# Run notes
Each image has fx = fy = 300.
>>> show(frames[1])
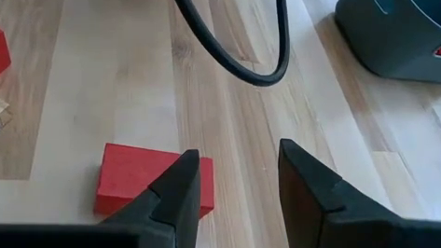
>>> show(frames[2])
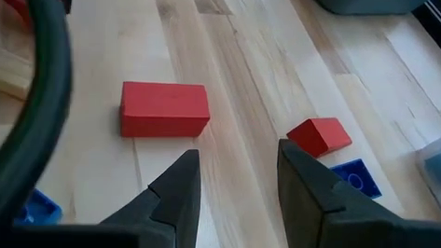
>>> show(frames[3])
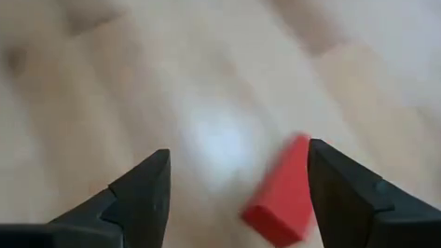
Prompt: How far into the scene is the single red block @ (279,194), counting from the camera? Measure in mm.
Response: approx. 164 millimetres

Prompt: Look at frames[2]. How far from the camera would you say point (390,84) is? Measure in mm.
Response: approx. 363 millimetres

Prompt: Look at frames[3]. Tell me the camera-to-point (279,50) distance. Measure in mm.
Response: approx. 201 millimetres

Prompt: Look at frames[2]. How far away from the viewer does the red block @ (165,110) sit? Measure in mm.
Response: approx. 205 millimetres

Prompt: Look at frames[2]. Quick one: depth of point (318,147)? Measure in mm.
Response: approx. 253 millimetres

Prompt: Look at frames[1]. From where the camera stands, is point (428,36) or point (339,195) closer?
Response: point (339,195)

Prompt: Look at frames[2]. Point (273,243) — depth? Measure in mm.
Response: approx. 218 millimetres

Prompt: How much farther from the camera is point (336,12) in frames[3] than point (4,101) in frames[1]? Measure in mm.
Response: 45 millimetres

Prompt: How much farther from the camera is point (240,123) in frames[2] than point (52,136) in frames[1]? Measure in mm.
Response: 87 millimetres

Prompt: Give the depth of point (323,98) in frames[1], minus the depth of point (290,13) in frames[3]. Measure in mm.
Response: 83 millimetres

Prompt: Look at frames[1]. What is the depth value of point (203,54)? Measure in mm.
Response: approx. 259 millimetres

